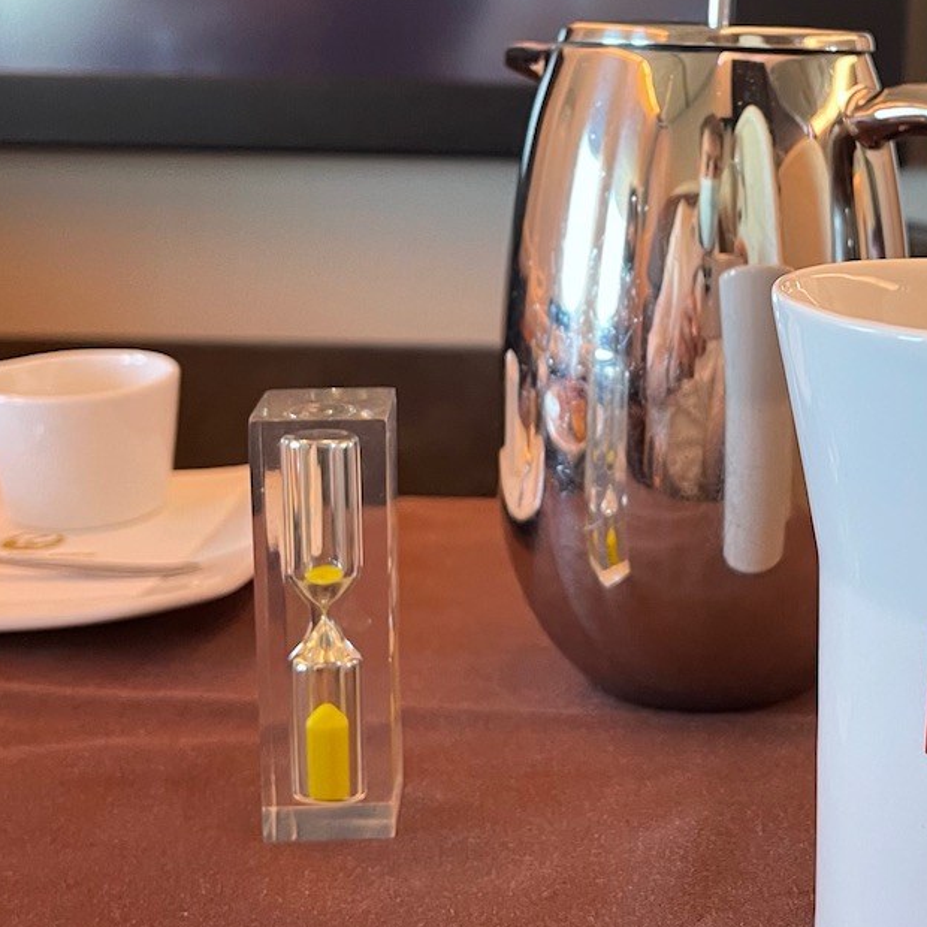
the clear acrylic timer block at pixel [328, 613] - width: 1.1 inches
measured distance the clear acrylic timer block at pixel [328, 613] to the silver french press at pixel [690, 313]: 3.8 inches
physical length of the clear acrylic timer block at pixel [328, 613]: 3.5 inches
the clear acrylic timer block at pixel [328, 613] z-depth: 15.7 inches
